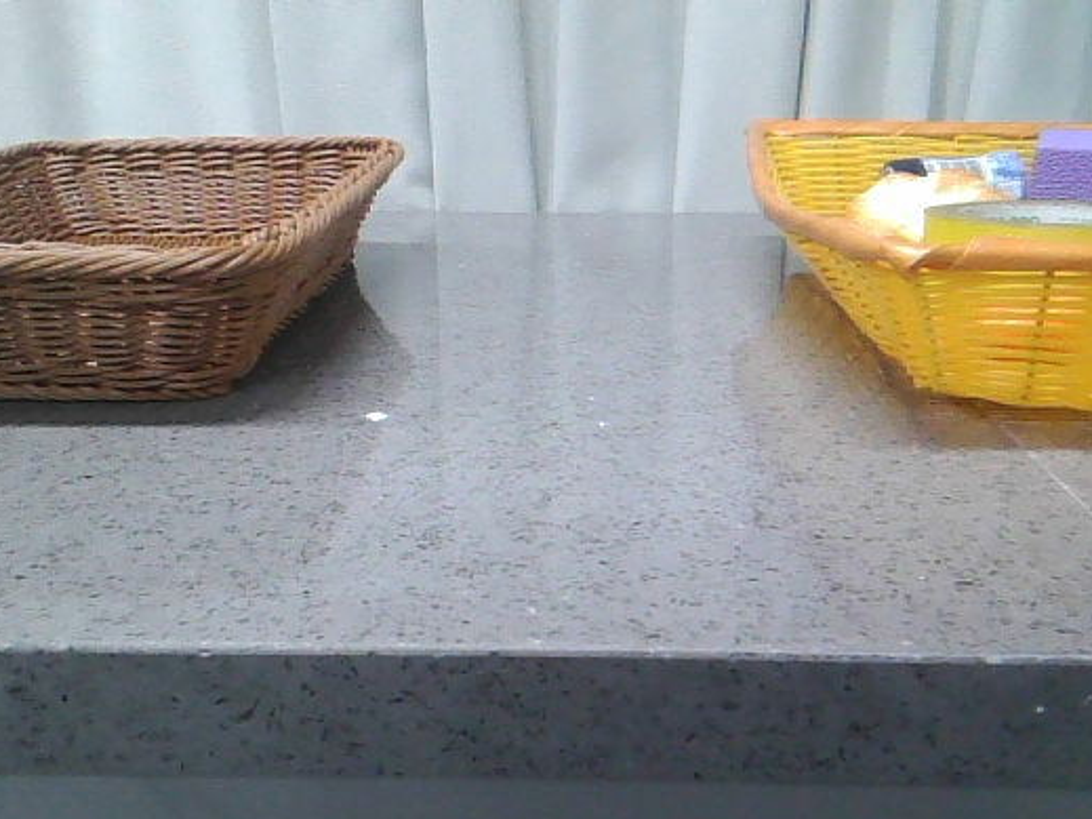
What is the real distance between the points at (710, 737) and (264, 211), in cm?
52.2
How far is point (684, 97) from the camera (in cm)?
81.2
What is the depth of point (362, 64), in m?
0.80
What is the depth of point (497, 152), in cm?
81.4
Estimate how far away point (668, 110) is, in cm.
82.6
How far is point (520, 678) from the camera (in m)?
0.25
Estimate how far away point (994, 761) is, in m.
0.26
